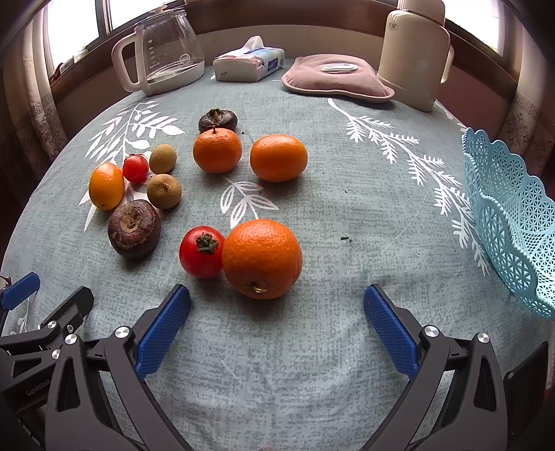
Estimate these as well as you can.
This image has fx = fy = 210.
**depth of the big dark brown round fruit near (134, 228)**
Roughly 117 mm from the viewpoint.

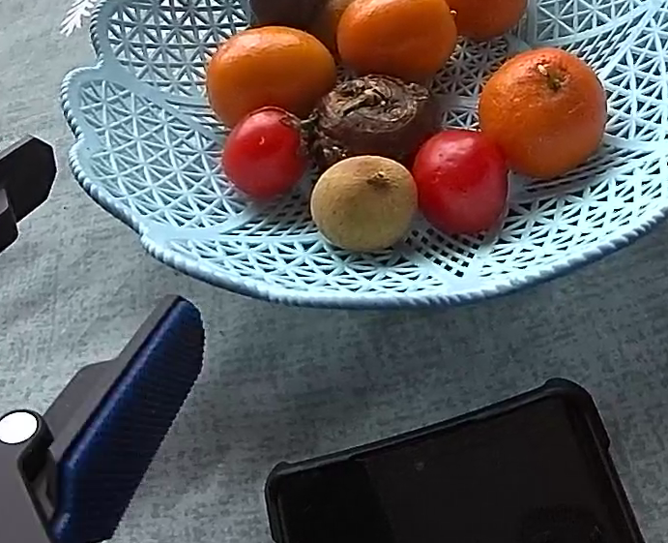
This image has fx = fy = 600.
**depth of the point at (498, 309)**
Roughly 155 mm from the viewpoint.

